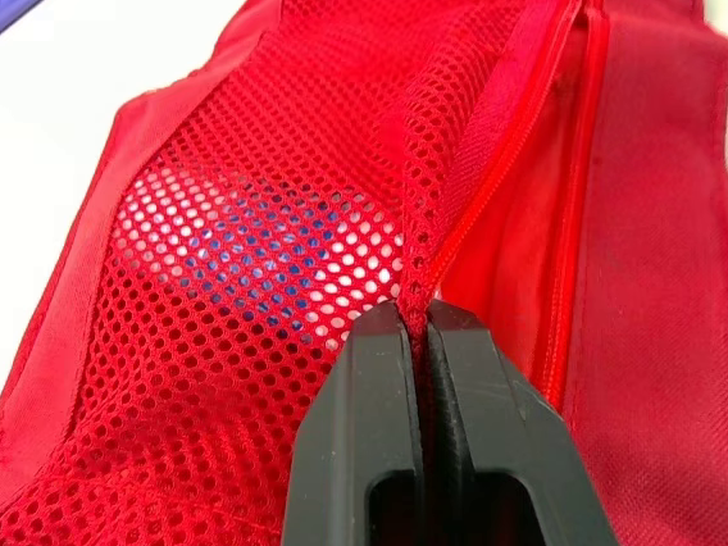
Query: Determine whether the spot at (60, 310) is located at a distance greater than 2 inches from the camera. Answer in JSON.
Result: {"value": true}
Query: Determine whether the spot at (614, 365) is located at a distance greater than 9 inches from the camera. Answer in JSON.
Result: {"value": false}
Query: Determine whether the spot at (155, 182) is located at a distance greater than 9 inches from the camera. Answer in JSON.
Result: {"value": false}
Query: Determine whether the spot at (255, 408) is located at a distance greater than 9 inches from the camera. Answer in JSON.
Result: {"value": false}
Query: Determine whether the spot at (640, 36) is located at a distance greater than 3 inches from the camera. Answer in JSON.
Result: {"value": true}
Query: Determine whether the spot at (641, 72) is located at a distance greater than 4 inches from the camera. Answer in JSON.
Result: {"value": true}
